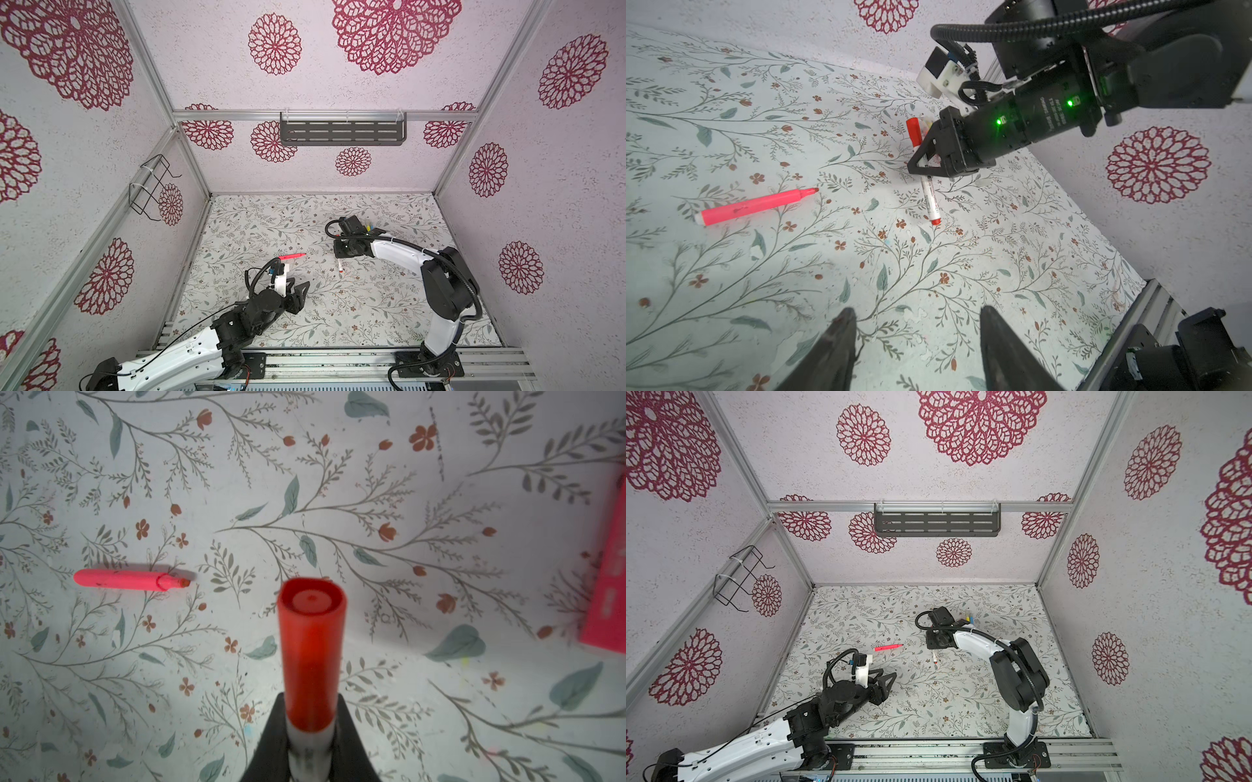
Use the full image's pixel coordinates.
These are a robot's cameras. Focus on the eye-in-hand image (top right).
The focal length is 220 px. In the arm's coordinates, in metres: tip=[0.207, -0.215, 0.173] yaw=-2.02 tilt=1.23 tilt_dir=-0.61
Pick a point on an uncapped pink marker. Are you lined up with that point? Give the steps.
Uncapped pink marker: at (756, 206)
Spot straight below the gripper: (846, 367)
Gap right in the image: about -0.131 m
Gap up in the image: about 0.137 m
Image right, in the arm's axes = (cos(yaw), sin(yaw)) = (cos(-2.02), sin(-2.02)) = (-0.434, -0.901)
Image up, in the arm's axes = (-sin(yaw), cos(yaw)) = (0.901, -0.434)
Move = gap right * image right + gap up * image up = -0.131 * (-0.434, -0.901) + 0.137 * (0.901, -0.434) = (0.180, 0.059) m
Goal = tip + move = (0.207, -0.215) + (0.180, 0.059) = (0.387, -0.156) m
Length of the move = sqrt(0.180^2 + 0.059^2) = 0.189 m
Lined up (within 0.02 m)? 0.189 >= 0.02, so no
